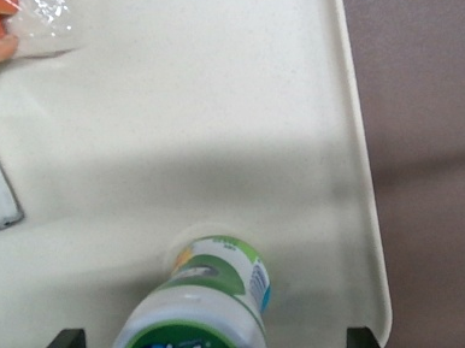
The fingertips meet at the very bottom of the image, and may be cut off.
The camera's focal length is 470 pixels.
Is the robot's tool lined up with the cream-white plastic tray seen at x=200, y=114, allowing 30 mm of error?
nope
